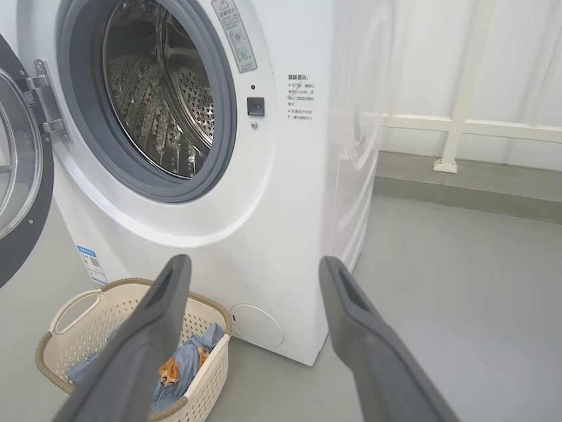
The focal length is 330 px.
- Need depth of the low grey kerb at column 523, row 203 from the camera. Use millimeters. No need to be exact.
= 1071
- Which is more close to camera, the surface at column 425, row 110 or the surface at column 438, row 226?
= surface at column 438, row 226
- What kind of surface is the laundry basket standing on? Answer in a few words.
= A smooth grey floor
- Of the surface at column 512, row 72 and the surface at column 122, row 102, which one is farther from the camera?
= surface at column 512, row 72
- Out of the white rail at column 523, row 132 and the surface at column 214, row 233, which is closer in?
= surface at column 214, row 233
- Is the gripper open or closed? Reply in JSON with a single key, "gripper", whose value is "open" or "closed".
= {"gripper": "open"}
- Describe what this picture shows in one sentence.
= A gripper's two grey fingers reach toward a white front-loading washing machine with its door open and a basket of clothes on the floor in front of it.
